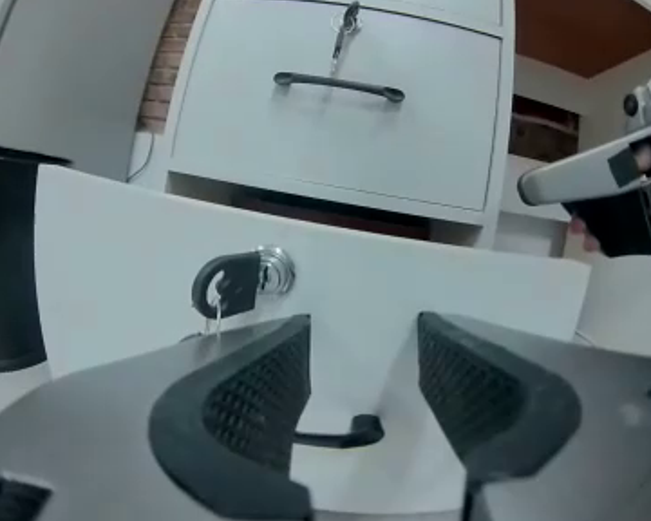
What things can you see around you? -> White drawers, black handles, keys in locks, gripper jaws, a brick wall
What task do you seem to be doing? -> I seem to be opening or closing a white drawer.
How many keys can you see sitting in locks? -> There are two keys in locks.
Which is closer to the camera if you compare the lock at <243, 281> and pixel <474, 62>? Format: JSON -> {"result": "lock at <243, 281>"}
